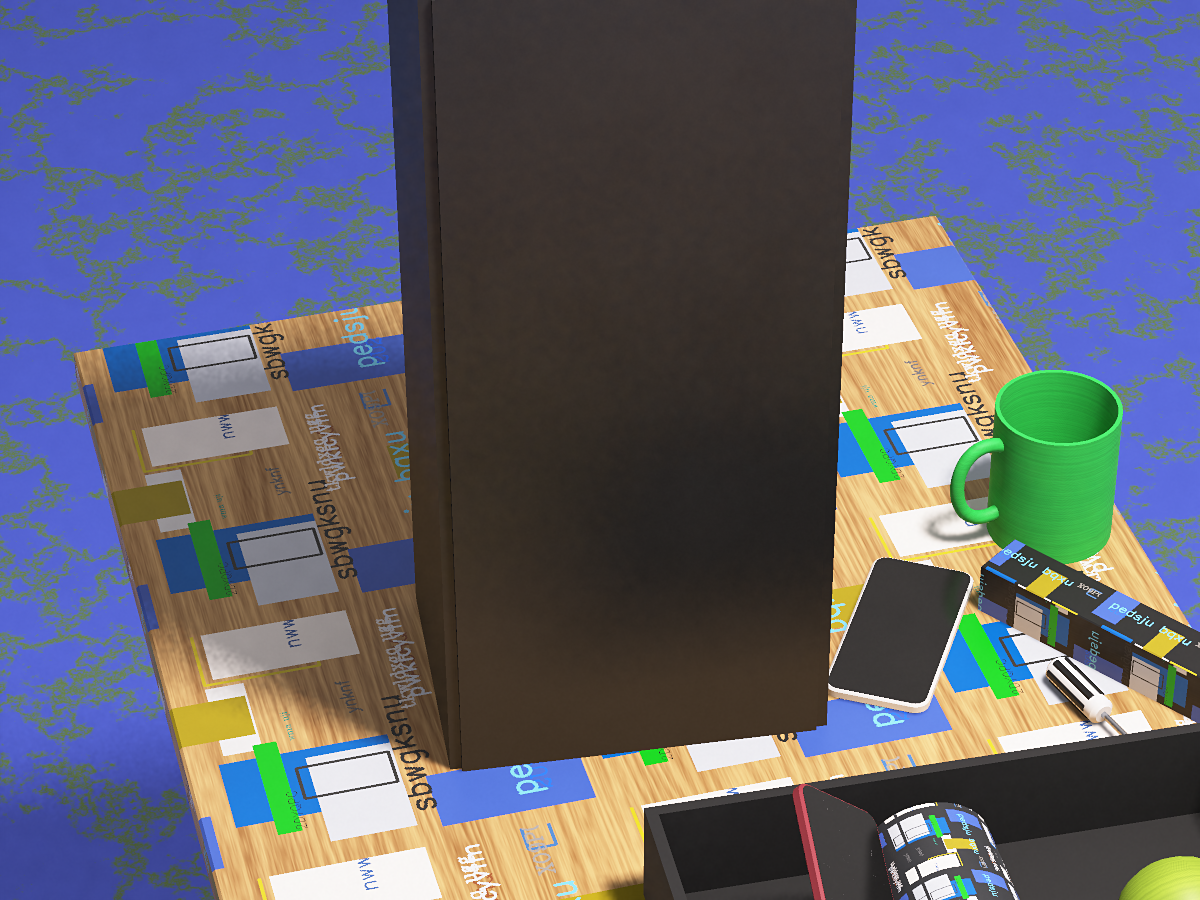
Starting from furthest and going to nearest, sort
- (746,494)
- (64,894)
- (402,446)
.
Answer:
(64,894) → (402,446) → (746,494)

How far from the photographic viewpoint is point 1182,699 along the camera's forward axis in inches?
95.70

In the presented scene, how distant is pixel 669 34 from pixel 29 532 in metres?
2.11

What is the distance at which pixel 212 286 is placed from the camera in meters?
4.44

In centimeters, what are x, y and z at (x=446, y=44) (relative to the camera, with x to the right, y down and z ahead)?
(-8.7, -23.0, 206.3)

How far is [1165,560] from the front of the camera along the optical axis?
4004 millimetres

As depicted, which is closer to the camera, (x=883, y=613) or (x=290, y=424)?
(x=883, y=613)

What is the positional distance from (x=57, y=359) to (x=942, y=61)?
1.28 metres

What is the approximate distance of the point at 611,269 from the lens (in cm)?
217.6

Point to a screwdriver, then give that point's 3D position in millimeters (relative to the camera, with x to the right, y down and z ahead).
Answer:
(1081, 692), at (322, 162, 2431)

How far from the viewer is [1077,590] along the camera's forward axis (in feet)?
8.14

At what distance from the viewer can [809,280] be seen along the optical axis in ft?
7.24

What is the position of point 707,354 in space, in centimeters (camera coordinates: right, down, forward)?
(6.6, -5.8, 222.6)

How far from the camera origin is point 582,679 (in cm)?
236.8

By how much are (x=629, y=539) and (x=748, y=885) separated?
9.14 inches

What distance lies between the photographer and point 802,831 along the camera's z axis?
2178 millimetres

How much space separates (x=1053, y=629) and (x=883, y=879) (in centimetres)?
34.1

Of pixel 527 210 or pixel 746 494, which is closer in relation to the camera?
pixel 527 210
